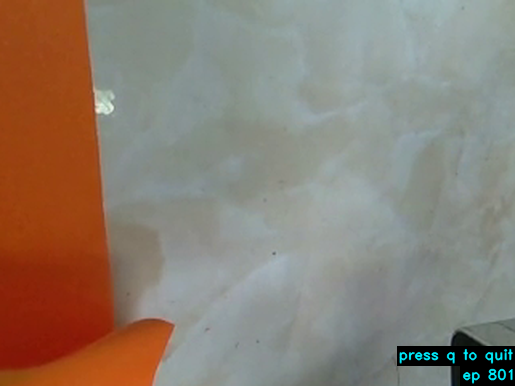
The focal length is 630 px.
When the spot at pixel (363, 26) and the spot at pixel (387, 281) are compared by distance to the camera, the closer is the spot at pixel (363, 26).
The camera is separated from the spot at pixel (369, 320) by 16.0 cm.
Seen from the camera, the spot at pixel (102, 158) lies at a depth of 9.0 cm.
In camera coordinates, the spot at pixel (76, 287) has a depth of 9.0 cm.
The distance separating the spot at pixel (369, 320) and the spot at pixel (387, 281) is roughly 1.1 cm.
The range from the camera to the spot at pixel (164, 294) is 10.5 cm.
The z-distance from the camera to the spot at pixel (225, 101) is 10.6 cm.
